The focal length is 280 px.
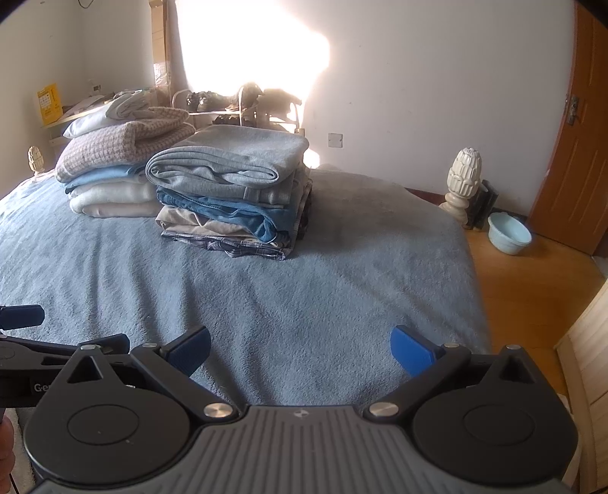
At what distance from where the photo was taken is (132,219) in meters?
0.520

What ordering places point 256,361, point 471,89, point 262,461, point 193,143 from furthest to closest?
point 471,89
point 193,143
point 256,361
point 262,461

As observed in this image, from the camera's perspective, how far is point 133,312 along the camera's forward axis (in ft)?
1.127

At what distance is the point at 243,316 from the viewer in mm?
355

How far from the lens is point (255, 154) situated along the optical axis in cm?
41.2

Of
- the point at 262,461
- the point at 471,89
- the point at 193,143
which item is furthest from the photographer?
the point at 471,89

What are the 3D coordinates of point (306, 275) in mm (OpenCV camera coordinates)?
(4, 21, 410)

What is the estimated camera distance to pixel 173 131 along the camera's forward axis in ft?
1.714

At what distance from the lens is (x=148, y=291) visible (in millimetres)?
383

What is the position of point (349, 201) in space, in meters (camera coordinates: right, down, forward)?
(0.096, -0.125, 0.580)

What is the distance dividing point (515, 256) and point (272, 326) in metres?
1.589

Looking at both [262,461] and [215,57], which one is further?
[215,57]

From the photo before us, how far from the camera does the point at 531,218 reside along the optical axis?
141.7 cm

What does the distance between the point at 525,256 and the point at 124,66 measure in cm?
278.5

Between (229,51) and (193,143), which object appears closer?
(193,143)

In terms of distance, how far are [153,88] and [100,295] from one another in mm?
1481

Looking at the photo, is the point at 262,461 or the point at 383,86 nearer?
the point at 262,461

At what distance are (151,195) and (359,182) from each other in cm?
47.5

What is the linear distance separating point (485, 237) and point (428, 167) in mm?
530

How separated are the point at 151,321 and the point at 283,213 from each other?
0.814 feet

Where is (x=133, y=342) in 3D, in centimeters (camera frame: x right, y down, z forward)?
(-22.0, 10.6, 30.5)

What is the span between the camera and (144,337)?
31.4cm

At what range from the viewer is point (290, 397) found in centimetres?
27.9
